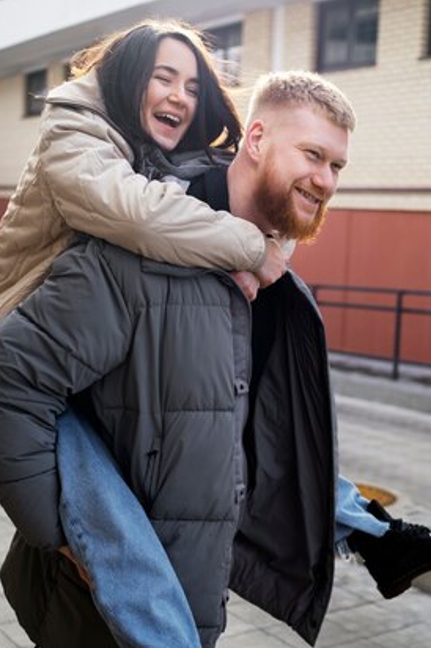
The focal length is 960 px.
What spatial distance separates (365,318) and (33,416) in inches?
483

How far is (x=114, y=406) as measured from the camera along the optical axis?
1999 mm

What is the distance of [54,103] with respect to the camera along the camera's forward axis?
7.13 ft

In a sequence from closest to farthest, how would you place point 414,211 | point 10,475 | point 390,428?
point 10,475 < point 390,428 < point 414,211

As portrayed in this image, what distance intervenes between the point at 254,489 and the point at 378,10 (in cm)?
1257

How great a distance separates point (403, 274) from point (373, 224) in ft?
3.10

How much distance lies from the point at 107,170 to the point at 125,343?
369 mm

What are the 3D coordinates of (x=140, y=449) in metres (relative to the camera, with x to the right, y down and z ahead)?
(-0.15, 0.26, 1.97)

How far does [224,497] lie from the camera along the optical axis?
2.03m

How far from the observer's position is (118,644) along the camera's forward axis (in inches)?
76.0

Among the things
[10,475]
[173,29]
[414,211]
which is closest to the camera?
[10,475]

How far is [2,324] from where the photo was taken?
1.92 m

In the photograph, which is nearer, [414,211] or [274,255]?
[274,255]

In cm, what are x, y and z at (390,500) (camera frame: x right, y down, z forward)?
(113, 114, 618)

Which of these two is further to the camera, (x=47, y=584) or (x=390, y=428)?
(x=390, y=428)

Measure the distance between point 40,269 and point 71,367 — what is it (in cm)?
28

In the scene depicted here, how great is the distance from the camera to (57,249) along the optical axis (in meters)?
2.08

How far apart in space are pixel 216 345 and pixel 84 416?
32 cm

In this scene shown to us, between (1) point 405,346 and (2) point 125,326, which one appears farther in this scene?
(1) point 405,346

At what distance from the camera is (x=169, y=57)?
2.27 metres

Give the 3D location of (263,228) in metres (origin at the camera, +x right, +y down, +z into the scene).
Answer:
(0.11, -0.22, 2.23)

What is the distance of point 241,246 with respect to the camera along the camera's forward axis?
2.03 meters

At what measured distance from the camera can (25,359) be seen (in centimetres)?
188
